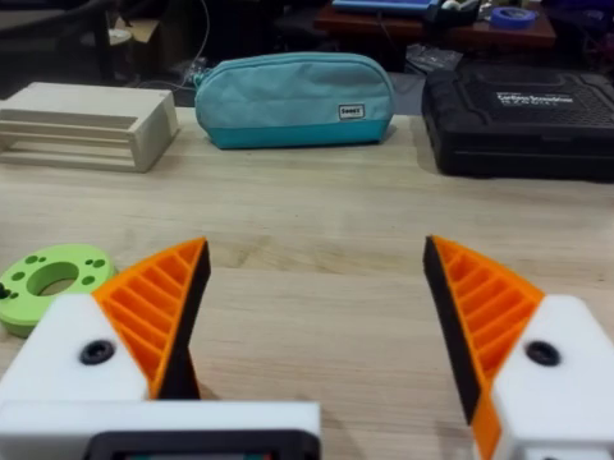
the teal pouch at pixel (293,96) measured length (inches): 9.3
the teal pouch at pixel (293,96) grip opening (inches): 4.2
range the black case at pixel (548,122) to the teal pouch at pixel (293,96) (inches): 10.9
